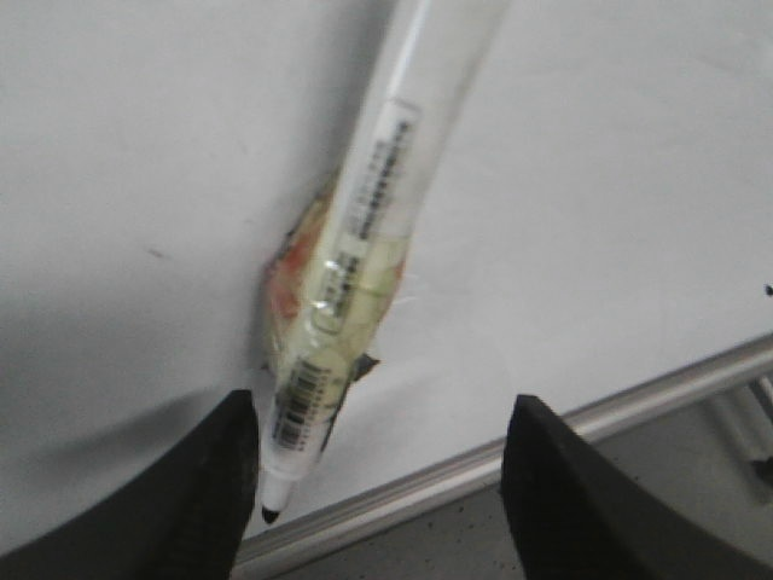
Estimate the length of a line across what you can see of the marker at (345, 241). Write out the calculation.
Real size: about 2.3 cm
Endpoints: (301, 221), (402, 268)
Apparent size = sqrt((402 - 301)^2 + (268 - 221)^2) = 111 px
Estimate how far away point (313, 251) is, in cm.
11.6
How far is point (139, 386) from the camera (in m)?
0.133
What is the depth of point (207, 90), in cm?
10.3
